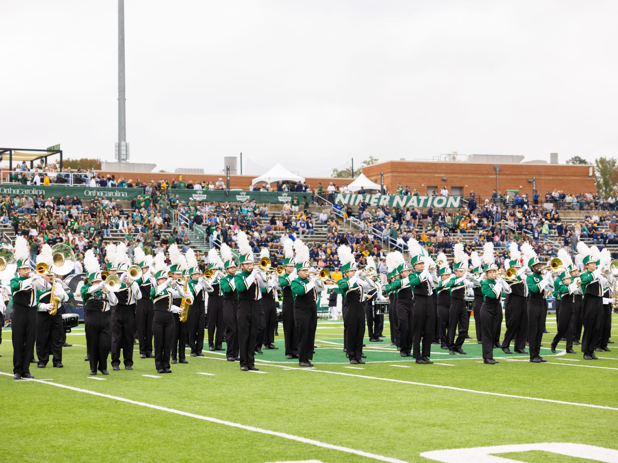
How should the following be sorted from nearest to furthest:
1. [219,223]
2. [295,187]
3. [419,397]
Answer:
1. [419,397]
2. [219,223]
3. [295,187]

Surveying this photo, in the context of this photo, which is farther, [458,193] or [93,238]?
[458,193]

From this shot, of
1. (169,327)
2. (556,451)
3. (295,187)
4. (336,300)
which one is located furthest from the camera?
(295,187)

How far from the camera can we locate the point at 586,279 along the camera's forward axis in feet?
44.7

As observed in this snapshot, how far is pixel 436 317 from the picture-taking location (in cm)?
1549

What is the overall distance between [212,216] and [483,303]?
1986 centimetres

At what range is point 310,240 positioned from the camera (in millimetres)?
32726

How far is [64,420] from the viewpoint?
7.55 m

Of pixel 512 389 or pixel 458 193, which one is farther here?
pixel 458 193

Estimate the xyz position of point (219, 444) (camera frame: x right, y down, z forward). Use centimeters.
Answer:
(-77, 184, 647)

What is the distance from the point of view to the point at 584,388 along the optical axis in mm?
9961

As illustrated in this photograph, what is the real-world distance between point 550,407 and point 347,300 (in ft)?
16.6

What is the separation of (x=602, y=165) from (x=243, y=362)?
72654 millimetres

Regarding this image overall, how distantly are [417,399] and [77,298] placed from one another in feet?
49.2

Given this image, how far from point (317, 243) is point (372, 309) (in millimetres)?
13264

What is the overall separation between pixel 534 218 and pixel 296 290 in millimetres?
27790

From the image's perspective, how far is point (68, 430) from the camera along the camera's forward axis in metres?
7.11

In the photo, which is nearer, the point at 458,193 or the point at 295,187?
the point at 295,187

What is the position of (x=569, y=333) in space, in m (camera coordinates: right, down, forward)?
(4.98, 1.96, 14.47)

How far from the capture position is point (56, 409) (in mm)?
8230

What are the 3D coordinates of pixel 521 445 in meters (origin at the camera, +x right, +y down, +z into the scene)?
(1.81, 1.82, 6.42)

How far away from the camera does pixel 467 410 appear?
814 cm

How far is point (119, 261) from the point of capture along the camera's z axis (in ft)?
40.7
